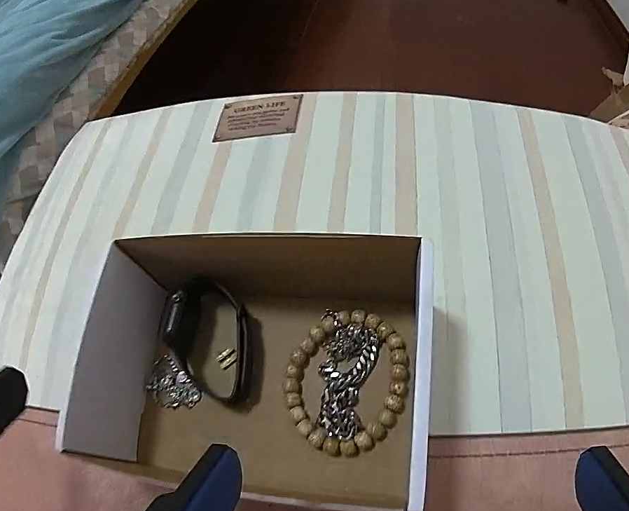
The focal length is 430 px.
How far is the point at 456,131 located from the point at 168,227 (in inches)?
9.07

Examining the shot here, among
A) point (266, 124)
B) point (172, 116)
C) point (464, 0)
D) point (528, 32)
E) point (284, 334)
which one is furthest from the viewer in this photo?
point (464, 0)

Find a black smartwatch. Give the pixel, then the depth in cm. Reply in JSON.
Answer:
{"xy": [208, 337], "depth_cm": 26.4}

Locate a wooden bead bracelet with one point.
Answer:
(302, 393)

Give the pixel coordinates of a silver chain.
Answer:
(348, 379)

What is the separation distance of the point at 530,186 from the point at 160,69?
1.365m

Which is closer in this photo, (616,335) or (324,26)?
(616,335)

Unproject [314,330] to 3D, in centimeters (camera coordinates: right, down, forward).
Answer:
(0.0, 4.2, 24.4)

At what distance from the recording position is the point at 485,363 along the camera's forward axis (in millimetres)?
222

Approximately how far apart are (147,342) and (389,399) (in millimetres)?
156

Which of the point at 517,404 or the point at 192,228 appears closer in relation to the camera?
the point at 517,404

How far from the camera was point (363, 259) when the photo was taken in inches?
8.38

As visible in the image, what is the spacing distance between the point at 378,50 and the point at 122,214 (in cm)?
99.9

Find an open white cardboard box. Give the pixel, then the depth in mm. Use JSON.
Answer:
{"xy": [422, 358], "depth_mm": 162}

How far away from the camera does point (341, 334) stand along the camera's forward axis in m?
0.243

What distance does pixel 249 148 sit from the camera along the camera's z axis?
34.5 cm

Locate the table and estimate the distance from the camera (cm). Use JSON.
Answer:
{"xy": [516, 246], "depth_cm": 25.5}

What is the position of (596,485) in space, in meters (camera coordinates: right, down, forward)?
(0.067, 0.055, 0.077)

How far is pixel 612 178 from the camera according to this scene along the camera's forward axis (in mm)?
268

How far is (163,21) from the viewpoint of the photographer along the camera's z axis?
646mm

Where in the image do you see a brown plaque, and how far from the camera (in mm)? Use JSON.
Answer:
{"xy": [258, 118], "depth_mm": 361}

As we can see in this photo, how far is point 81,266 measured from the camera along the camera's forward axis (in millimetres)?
326

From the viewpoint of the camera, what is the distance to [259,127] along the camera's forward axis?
354mm
